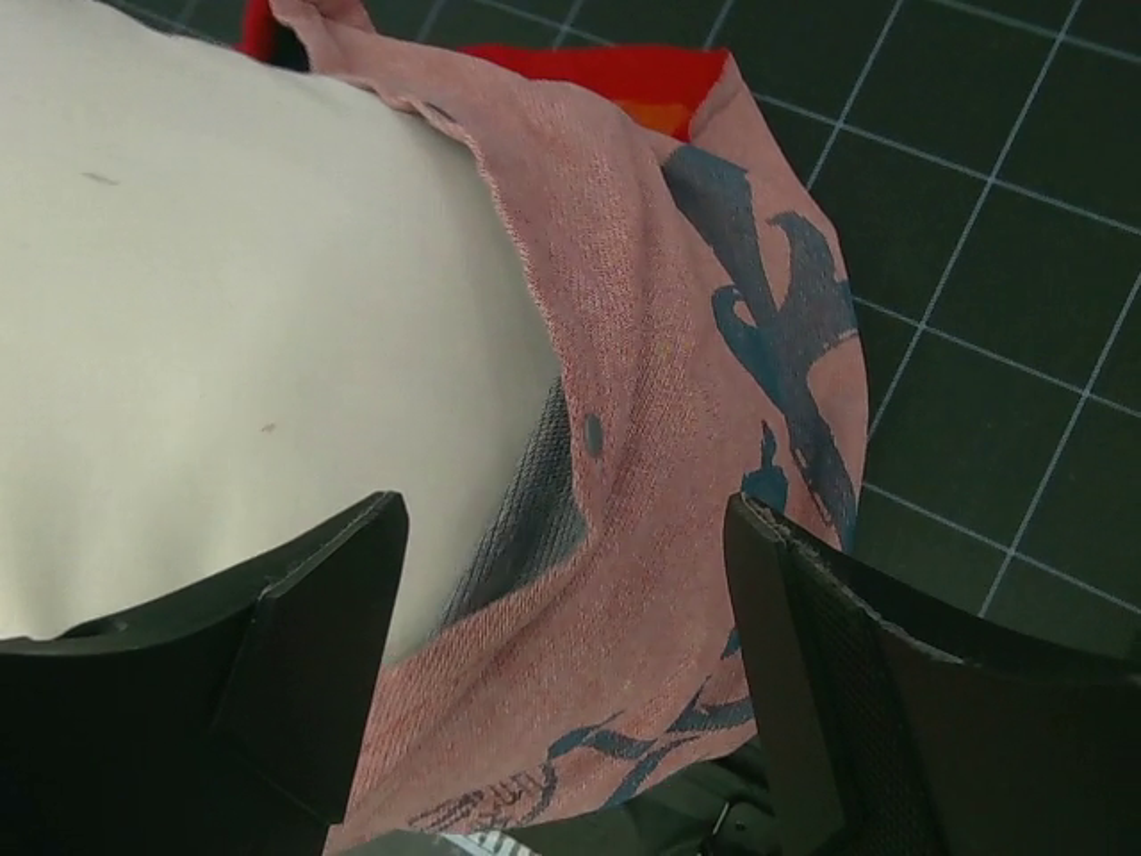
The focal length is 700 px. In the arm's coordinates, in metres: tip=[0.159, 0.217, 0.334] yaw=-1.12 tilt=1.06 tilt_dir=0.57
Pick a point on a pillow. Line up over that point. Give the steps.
Pillow: pixel (232, 321)
Where the gripper would land: (664, 536)
Error right in the picture: about -0.104 m
Error up in the picture: about 0.057 m
Picture right, in the arm's axes = (cos(yaw), sin(yaw)) = (cos(-1.12), sin(-1.12)) = (0.436, -0.900)
Picture up, in the arm's axes = (-sin(yaw), cos(yaw)) = (0.900, 0.436)
Move = error right * picture right + error up * picture up = -0.104 * (0.436, -0.900) + 0.057 * (0.900, 0.436) = (0.006, 0.118) m
Target = tip + move = (0.159, 0.217) + (0.006, 0.118) = (0.165, 0.335) m
Distance to move = sqrt(0.006^2 + 0.118^2) = 0.118 m
Already lined up (within 0.02 m)? 0.118 >= 0.02, so no
